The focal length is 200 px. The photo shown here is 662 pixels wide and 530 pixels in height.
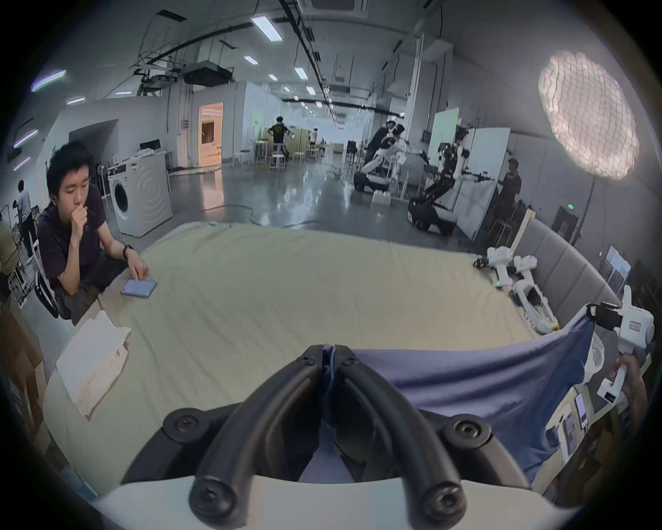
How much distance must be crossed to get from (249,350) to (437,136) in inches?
178.27

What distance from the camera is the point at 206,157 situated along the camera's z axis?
201.34 inches

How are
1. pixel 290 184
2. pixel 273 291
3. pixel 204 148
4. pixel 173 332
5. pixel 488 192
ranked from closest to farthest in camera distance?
pixel 173 332 < pixel 273 291 < pixel 488 192 < pixel 290 184 < pixel 204 148

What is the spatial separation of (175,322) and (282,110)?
7.28m

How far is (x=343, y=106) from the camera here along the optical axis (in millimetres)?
4924

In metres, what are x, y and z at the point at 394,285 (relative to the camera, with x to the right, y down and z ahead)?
(0.215, 0.067, 0.638)

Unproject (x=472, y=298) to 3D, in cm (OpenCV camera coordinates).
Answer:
(55.1, 12.8, 62.9)

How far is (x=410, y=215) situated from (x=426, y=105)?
13.777 feet

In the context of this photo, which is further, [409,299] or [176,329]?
[409,299]

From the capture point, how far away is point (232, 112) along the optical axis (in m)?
4.36

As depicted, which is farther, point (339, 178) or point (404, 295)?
point (339, 178)

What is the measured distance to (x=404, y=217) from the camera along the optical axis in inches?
109.08

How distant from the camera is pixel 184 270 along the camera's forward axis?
546mm

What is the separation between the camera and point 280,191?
10.417ft

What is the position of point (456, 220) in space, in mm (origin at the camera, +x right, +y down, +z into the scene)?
(1725, -625, 2304)

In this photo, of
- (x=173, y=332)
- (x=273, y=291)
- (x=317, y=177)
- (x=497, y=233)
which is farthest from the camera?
(x=317, y=177)

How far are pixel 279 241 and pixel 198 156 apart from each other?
22.358 feet

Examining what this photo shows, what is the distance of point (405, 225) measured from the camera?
249.2 cm

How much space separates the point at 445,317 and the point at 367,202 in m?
2.92

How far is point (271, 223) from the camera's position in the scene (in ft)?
6.75

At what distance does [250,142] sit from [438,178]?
5.79 m

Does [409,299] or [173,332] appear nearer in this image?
[173,332]

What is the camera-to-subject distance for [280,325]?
447mm
